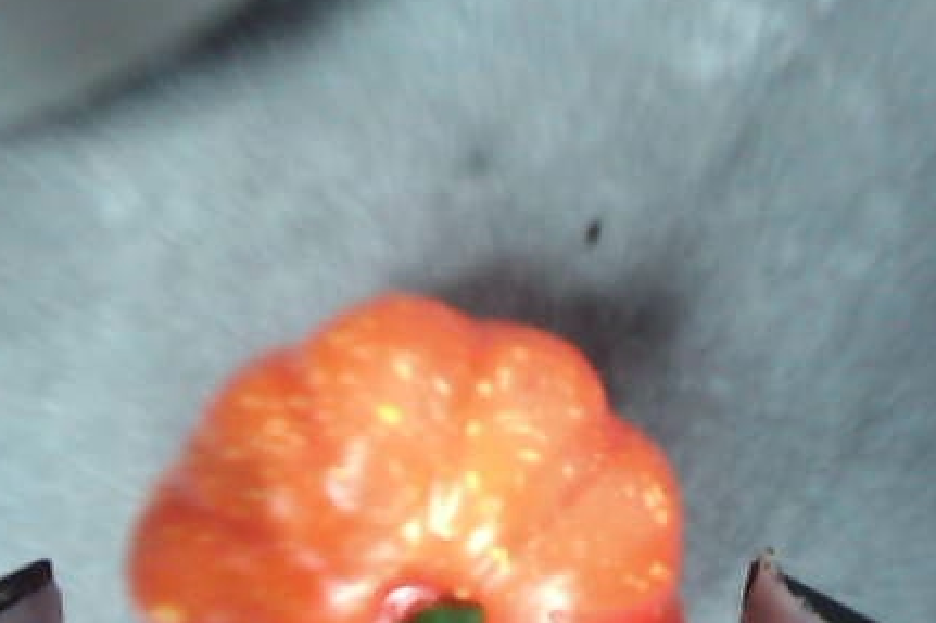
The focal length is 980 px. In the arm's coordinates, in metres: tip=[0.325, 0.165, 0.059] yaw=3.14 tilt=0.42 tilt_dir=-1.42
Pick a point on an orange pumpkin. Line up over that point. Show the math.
Orange pumpkin: at (420, 456)
Going straight down, the gripper lands at: (405, 587)
Offset right in the image ≈ 0.003 m
Offset up in the image ≈ 0.018 m
Image right, in the arm's axes = (cos(yaw), sin(yaw)) = (cos(3.14), sin(3.14)) = (-1.000, 0.002)
Image up, in the arm's axes = (-sin(yaw), cos(yaw)) = (-0.002, -1.000)
Move = offset right × image right + offset up × image up = 0.003 × (-1.000, 0.002) + 0.018 × (-0.002, -1.000) = (-0.003, -0.018) m
New position = tip + move = (0.325, 0.165) + (-0.003, -0.018) = (0.322, 0.147) m
Distance to move = √((-0.003)² + (-0.018)²) = 0.018 m
Already lined up (within 0.02 m)? 0.018 < 0.02, so yes
